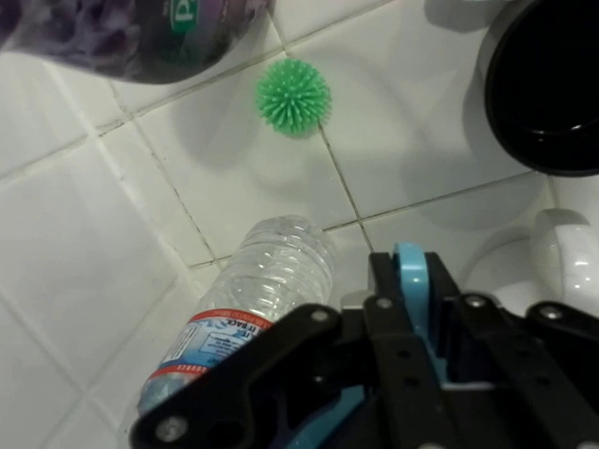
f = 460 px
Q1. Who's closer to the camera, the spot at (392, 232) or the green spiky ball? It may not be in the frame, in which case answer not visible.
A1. the green spiky ball

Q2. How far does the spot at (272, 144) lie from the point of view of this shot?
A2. 280 mm

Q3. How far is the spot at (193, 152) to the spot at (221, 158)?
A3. 19 mm

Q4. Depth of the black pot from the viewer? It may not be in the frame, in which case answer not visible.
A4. 211 mm

